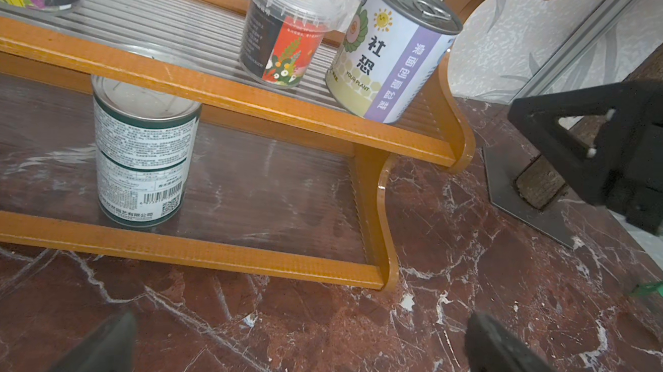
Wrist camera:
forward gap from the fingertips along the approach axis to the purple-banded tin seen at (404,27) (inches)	6.6
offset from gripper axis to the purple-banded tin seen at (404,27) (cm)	right: 7.1; up: 4.9
